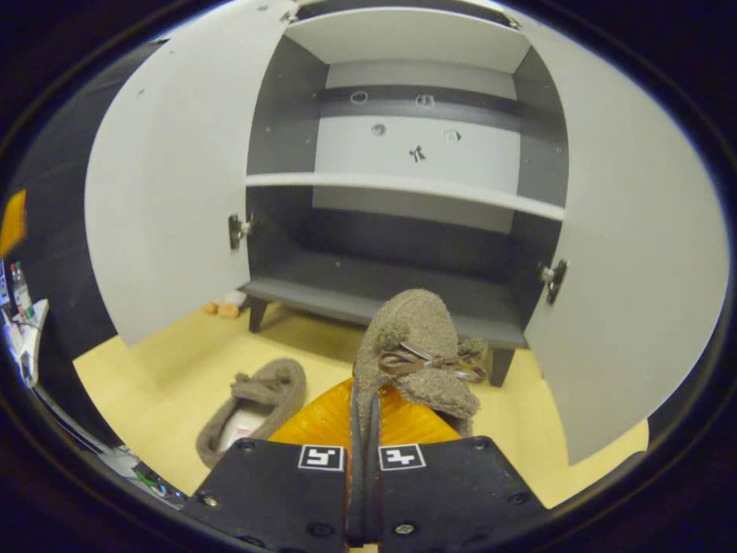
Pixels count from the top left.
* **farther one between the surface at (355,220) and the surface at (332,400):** The surface at (355,220)
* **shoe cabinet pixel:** (406,254)
